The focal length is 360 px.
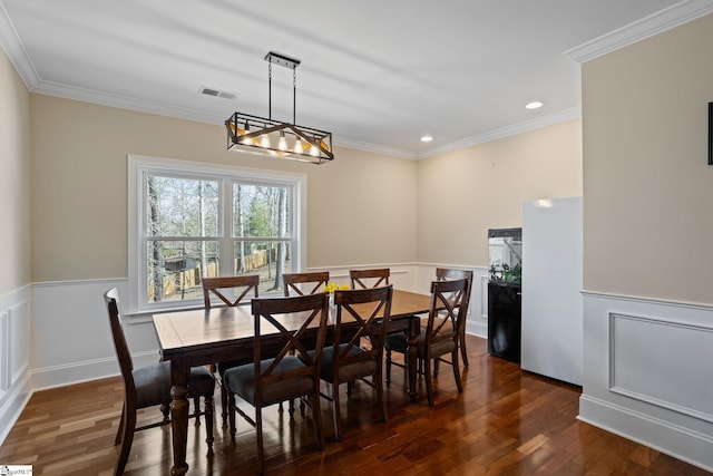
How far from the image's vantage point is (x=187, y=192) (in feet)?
13.2

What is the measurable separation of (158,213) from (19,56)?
65.0 inches

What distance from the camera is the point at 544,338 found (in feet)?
11.6

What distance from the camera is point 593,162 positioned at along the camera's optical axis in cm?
269

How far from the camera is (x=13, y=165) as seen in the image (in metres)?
2.77

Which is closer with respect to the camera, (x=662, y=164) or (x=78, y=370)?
(x=662, y=164)

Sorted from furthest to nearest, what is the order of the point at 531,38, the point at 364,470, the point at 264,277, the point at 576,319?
the point at 264,277
the point at 576,319
the point at 531,38
the point at 364,470

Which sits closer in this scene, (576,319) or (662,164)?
(662,164)

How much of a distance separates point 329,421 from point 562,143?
376cm

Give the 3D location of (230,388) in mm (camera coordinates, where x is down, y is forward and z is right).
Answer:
(996, 2383, -837)

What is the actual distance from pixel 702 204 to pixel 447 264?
332 centimetres

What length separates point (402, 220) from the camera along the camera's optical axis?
5.75m

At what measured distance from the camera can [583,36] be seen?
253cm

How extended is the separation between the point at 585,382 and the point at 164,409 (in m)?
3.07

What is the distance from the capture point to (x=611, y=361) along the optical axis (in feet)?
8.49

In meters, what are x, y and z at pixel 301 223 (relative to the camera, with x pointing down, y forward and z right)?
(-0.19, 4.70, -0.72)

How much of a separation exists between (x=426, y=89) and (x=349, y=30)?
3.91 ft

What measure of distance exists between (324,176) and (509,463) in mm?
3768

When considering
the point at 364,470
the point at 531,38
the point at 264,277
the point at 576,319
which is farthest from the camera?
the point at 264,277

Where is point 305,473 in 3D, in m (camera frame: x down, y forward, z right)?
(1.36, 2.08, -0.29)

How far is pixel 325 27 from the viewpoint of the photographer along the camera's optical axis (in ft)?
7.95

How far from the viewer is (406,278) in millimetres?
5758
